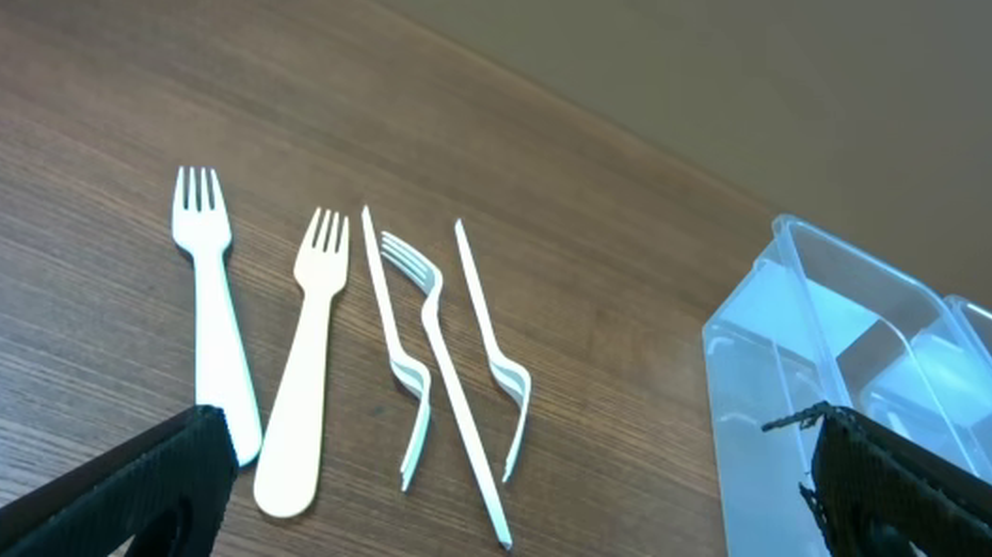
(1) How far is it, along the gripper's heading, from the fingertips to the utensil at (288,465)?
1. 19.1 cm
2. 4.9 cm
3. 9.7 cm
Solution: 3
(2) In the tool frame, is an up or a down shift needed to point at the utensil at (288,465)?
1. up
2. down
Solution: 2
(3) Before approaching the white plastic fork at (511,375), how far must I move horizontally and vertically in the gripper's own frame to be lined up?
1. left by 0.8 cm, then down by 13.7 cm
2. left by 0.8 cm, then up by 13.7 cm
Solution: 1
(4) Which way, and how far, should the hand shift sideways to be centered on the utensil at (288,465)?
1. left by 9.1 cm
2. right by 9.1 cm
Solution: 1
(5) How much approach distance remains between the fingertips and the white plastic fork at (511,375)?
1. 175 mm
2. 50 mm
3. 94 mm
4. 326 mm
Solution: 1
